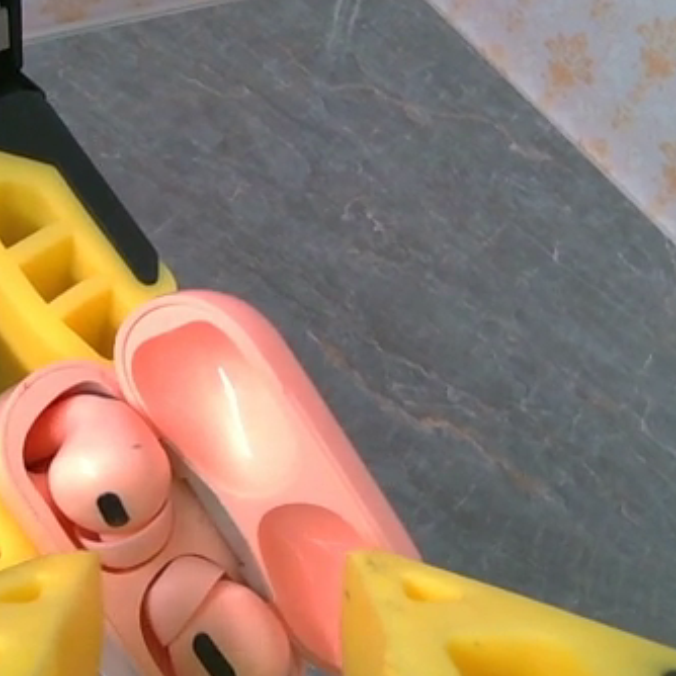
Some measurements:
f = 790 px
Input: left or right: which way must the coral earbud at (112, 472) shift to be centred horizontally in the frame?
(A) left (B) right
Output: B
Input: Pick right or left: which way should the seated earbud at (223, 638) move to be centred horizontally in this photo?
(A) left (B) right
Output: B
Input: From what you can see on screen, is the seated earbud at (223, 638) up or down from the coral earbud at (112, 472)?
(A) down (B) up
Output: A
